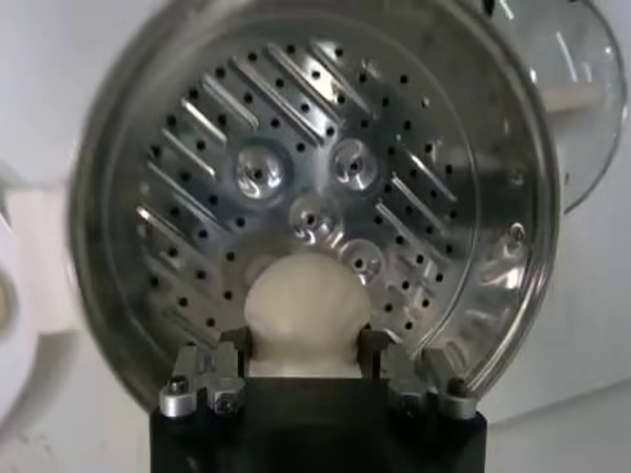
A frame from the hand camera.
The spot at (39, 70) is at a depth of 0.351 metres.
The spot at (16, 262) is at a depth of 0.362 metres.
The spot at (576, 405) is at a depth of 0.590 metres.
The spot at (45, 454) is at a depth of 0.398 metres.
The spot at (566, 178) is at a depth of 0.531 metres.
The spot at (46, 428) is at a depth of 0.395 metres.
